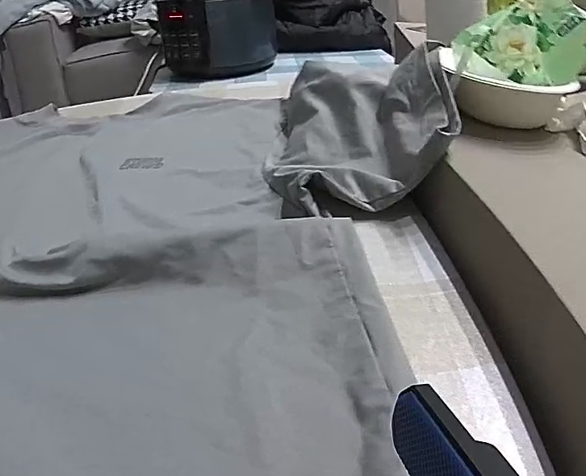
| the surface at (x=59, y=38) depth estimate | 1.512 meters |
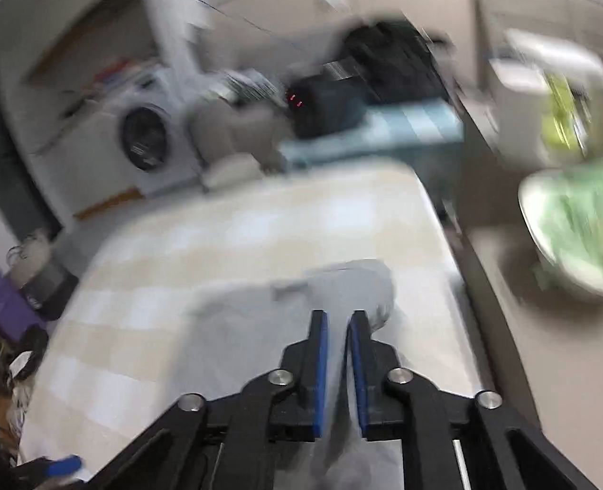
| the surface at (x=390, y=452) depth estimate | 0.163 meters |
